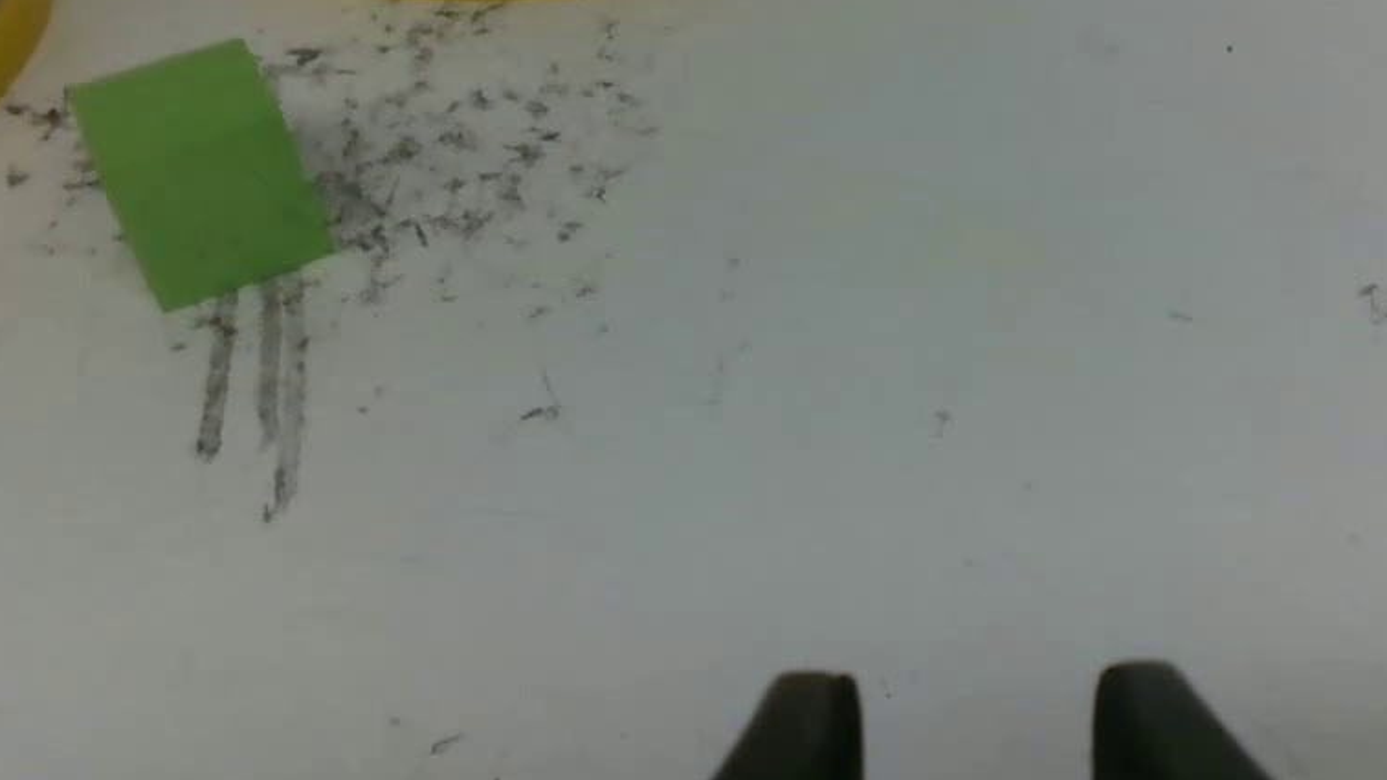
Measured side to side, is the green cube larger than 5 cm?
no
